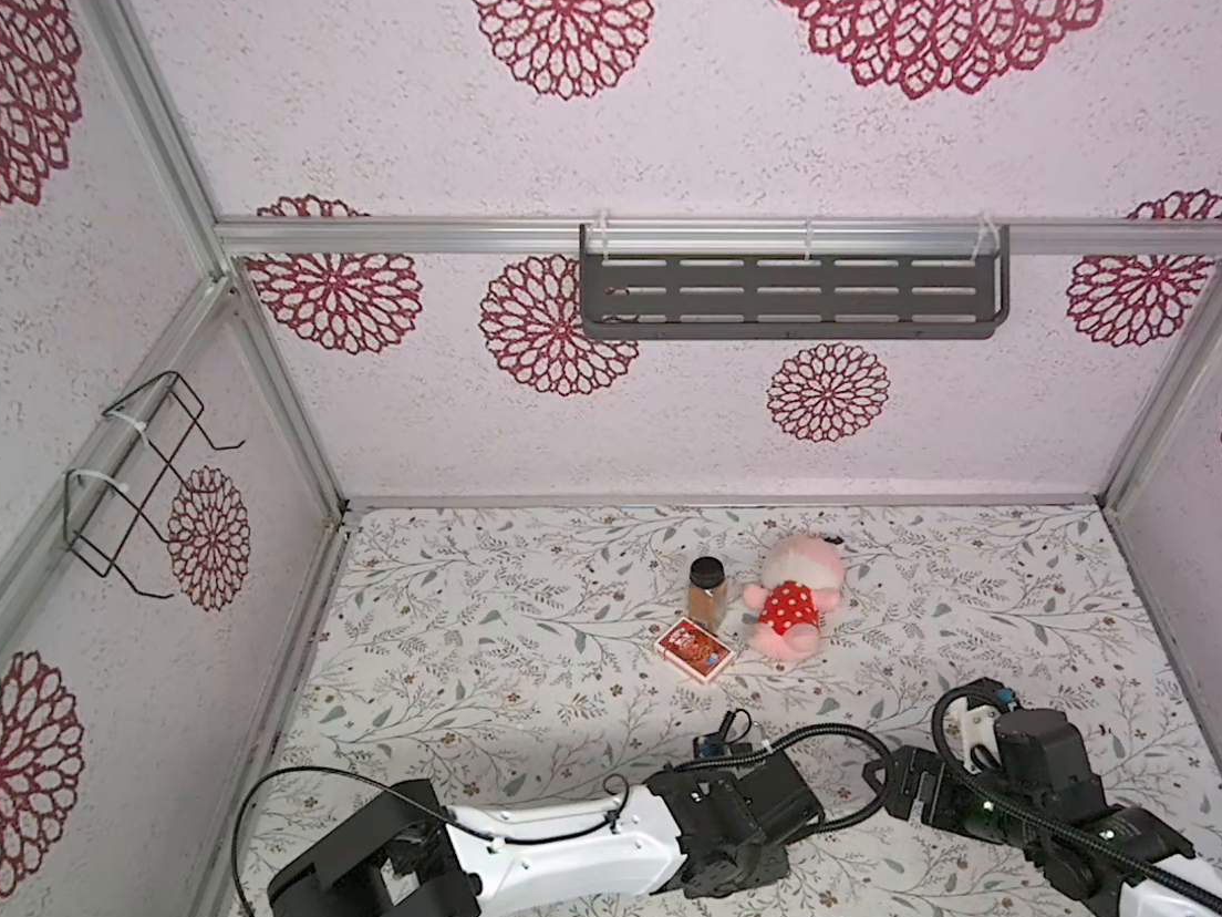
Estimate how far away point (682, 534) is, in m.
1.203
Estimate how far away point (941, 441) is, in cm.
121.7
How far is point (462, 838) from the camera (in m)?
0.473
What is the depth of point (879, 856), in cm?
89.8
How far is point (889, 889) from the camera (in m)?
0.874
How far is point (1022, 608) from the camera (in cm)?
111.3
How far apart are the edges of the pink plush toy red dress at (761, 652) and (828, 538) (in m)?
0.180
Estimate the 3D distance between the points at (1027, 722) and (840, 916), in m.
0.324
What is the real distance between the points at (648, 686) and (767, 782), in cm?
38.5
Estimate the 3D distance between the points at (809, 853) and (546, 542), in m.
0.572
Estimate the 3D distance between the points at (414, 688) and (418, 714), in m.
0.042
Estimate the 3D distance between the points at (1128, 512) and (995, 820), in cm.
74.8
